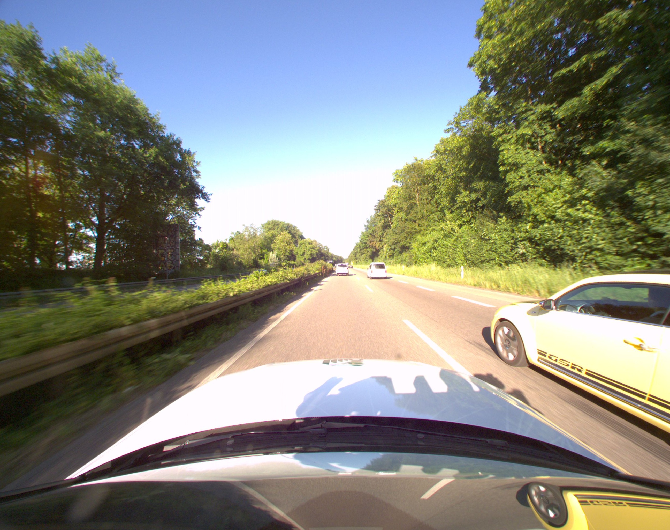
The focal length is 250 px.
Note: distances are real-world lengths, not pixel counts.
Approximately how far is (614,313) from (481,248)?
68.9 ft

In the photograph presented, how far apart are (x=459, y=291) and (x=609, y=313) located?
12.1m

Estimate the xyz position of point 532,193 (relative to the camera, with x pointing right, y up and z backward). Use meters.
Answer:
(11.29, 4.05, -14.66)

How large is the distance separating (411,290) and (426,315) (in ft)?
23.8

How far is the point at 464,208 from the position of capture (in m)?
31.3

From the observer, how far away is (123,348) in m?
3.29

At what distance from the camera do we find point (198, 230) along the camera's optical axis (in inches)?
1488

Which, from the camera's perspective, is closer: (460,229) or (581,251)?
(581,251)

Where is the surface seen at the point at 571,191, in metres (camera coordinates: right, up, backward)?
(12.77, 3.92, -13.81)

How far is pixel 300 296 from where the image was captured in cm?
1242

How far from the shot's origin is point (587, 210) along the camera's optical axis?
11.4m

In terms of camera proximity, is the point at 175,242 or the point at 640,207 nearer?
the point at 640,207

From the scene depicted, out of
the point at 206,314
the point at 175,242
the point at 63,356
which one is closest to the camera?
the point at 63,356

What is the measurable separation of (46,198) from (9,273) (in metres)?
5.42

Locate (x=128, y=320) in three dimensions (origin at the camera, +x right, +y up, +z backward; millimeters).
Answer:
(-2826, -748, -3357)

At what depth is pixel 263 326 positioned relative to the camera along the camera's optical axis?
6.33m

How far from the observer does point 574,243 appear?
39.6 ft

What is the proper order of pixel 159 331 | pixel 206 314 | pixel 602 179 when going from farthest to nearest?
1. pixel 602 179
2. pixel 206 314
3. pixel 159 331

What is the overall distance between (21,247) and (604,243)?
32282 millimetres

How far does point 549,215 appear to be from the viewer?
14224 millimetres

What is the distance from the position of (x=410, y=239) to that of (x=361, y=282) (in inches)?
896

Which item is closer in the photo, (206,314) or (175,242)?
(206,314)

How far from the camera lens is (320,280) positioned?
82.9ft
